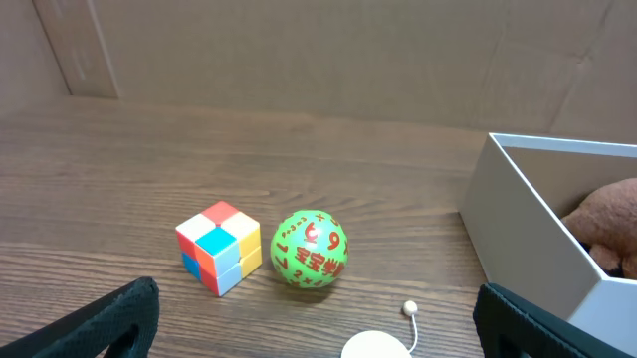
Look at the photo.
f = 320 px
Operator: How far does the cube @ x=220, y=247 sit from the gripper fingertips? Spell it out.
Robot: seventeen centimetres
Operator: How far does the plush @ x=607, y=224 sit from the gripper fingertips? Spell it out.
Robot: thirty-four centimetres
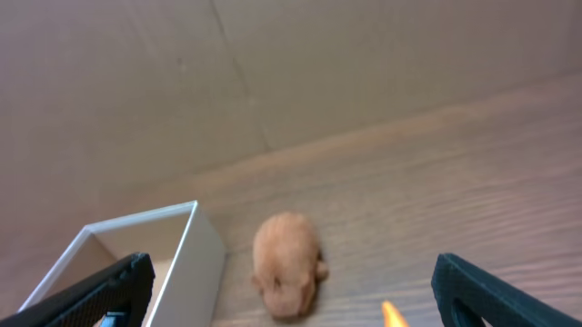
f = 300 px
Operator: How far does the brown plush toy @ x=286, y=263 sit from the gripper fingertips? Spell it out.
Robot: twenty-three centimetres
